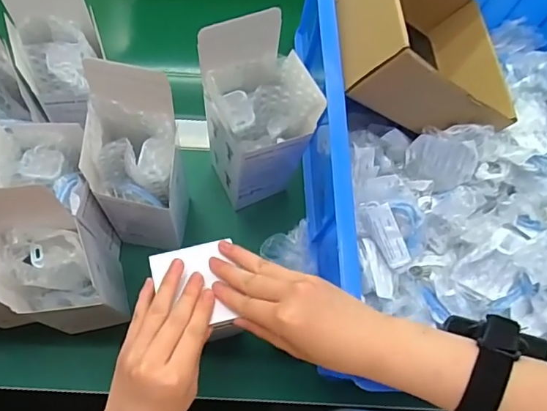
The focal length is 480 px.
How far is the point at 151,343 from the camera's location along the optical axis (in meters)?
0.34

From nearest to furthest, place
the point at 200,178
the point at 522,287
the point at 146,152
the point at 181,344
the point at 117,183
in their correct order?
1. the point at 181,344
2. the point at 146,152
3. the point at 117,183
4. the point at 522,287
5. the point at 200,178

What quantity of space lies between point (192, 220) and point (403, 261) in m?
0.25

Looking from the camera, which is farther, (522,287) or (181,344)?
(522,287)

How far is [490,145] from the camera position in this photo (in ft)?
1.80

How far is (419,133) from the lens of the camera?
53.7 cm

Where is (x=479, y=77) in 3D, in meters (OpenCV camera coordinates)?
(0.234, -0.146, 0.597)

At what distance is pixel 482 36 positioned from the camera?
607 mm

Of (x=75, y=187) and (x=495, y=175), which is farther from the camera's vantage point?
(x=495, y=175)

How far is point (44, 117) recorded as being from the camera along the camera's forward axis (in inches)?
18.24

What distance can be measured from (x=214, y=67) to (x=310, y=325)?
0.23 metres

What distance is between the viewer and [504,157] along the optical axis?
0.55 meters

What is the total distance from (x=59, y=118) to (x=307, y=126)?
251 mm

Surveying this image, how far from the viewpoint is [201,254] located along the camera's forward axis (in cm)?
39.4

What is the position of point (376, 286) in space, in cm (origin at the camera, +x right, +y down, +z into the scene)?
(11.0, 8.8, 52.9)

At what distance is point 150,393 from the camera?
32.7cm

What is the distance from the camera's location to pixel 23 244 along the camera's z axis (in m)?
0.38

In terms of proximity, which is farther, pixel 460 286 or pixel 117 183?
pixel 460 286

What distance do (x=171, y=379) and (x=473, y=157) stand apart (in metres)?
0.39

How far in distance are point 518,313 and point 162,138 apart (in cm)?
39.4

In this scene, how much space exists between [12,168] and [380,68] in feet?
1.10

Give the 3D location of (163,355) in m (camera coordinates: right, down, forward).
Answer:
(-0.080, 0.109, 0.336)

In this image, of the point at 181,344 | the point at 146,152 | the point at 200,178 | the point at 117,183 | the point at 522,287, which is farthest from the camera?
the point at 200,178
